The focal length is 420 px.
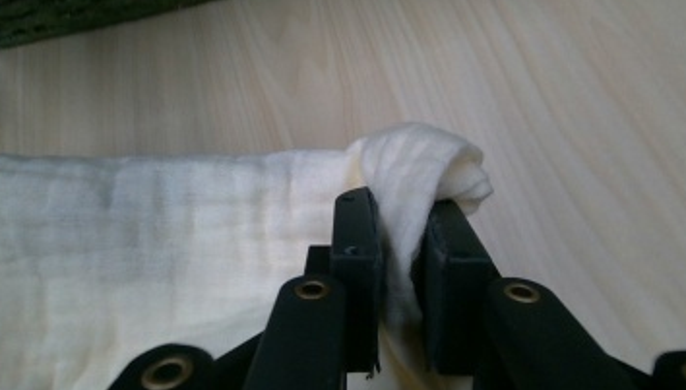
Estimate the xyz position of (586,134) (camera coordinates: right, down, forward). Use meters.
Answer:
(0.125, -0.031, 0.214)

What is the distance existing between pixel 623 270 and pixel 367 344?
0.165 m

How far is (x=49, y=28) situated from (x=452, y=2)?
24.4cm

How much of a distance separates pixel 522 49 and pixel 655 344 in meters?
0.161

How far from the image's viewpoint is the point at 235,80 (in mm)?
238

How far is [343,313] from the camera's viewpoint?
0.063 metres

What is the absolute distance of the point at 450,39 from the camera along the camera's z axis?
242mm

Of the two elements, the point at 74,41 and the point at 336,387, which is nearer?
the point at 336,387

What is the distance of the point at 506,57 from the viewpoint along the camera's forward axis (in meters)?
0.235

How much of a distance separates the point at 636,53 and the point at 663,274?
0.416ft

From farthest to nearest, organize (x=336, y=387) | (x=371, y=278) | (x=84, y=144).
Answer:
(x=84, y=144) → (x=371, y=278) → (x=336, y=387)

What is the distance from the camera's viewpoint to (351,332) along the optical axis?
0.242 feet

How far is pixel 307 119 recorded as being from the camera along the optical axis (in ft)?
0.738

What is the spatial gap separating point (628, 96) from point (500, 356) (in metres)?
0.221

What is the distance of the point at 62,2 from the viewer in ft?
0.799

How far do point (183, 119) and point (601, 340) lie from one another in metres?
0.228

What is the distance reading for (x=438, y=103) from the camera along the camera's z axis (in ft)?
0.738

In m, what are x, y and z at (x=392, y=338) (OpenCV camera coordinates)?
(0.010, 0.029, 0.085)

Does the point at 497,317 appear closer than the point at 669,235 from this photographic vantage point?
Yes

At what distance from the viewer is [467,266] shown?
7.0cm

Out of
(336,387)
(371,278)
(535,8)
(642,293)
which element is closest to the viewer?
(336,387)

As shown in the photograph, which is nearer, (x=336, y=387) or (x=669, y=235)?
(x=336, y=387)

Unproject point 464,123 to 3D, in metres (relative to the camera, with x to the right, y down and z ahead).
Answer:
(0.063, -0.038, 0.219)
